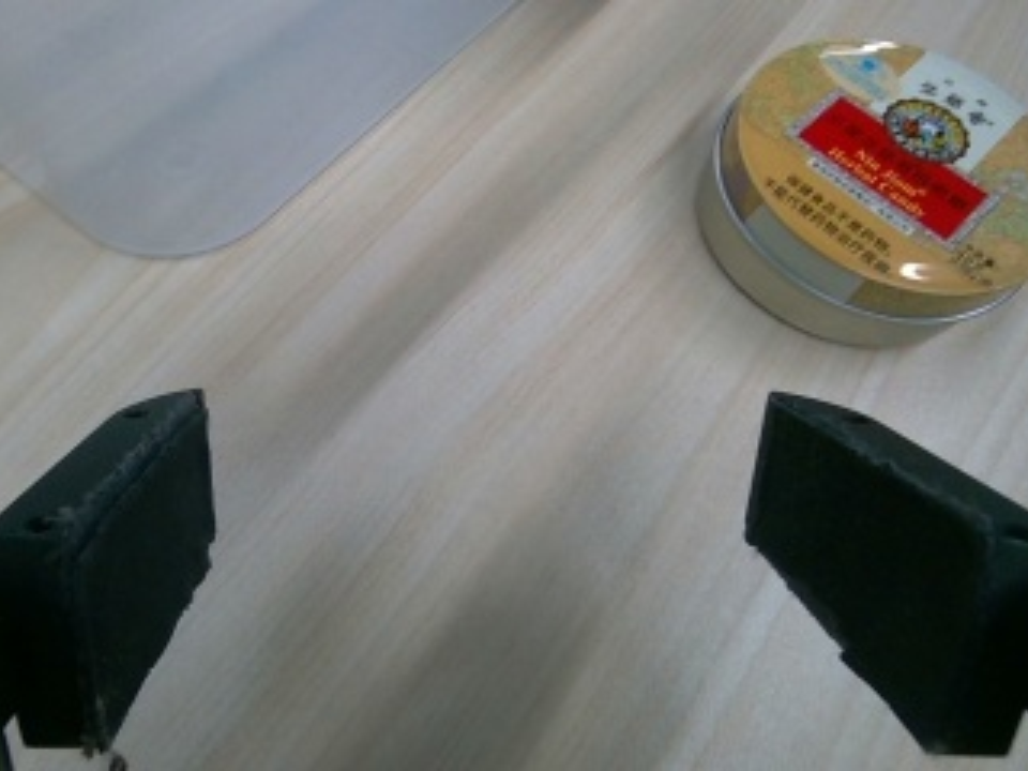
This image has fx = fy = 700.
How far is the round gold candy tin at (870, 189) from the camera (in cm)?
13.7
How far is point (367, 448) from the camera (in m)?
0.141
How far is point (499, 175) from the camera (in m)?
0.170
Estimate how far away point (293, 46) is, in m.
0.185
